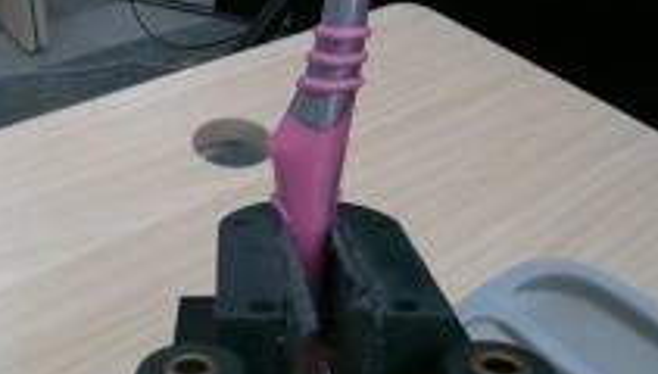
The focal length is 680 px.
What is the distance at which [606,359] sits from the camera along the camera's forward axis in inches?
7.63

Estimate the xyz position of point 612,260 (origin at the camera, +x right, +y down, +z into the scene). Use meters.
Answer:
(0.151, 0.040, 0.382)

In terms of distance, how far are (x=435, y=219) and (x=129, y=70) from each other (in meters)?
1.362

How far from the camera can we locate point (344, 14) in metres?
0.088

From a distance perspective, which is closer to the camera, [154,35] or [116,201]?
[116,201]

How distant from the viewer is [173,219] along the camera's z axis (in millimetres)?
352

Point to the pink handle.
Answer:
[307,172]

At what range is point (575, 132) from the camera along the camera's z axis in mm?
472

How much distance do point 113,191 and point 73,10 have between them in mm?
1568

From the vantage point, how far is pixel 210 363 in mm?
70

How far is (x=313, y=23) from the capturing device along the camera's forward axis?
1453mm

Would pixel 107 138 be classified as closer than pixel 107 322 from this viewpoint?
No

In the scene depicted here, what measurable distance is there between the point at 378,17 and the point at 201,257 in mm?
306

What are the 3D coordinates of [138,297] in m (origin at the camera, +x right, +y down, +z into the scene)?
(-0.090, 0.052, 0.309)

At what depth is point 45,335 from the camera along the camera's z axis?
283 mm

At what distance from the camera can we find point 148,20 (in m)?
1.762

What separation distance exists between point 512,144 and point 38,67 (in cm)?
138.7

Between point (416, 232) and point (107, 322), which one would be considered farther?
point (416, 232)
